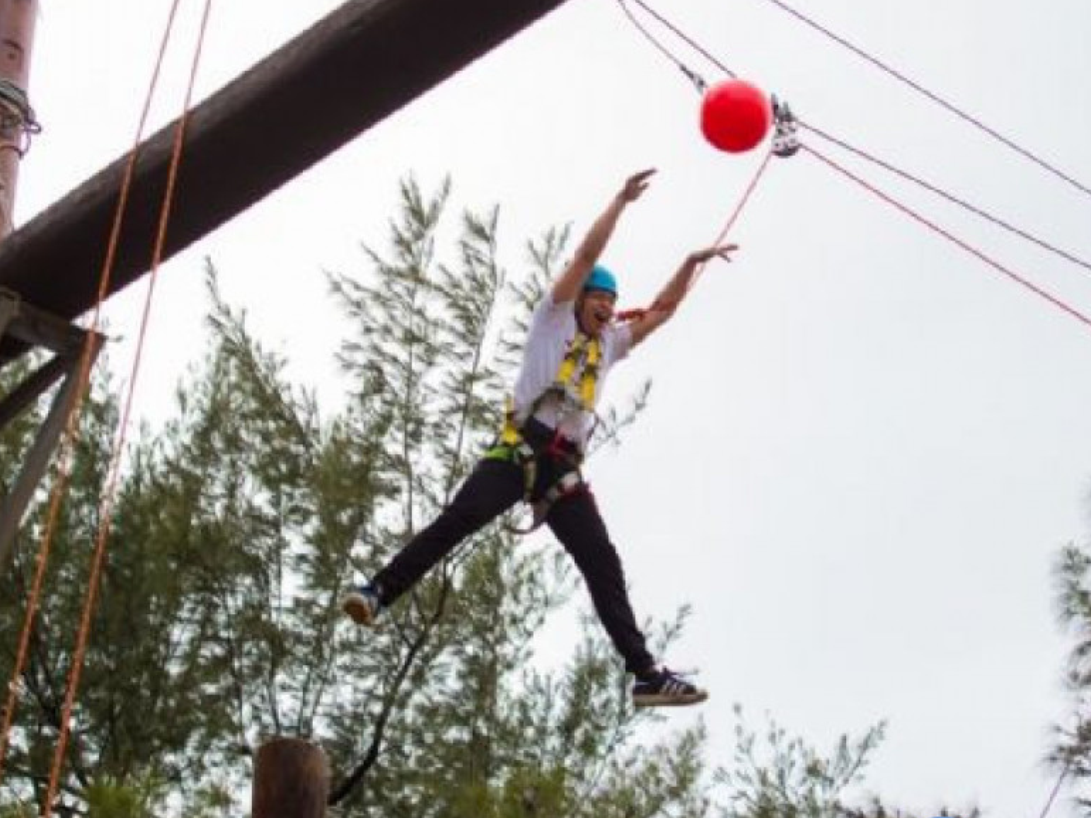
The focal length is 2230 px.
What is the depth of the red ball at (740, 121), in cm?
577.3
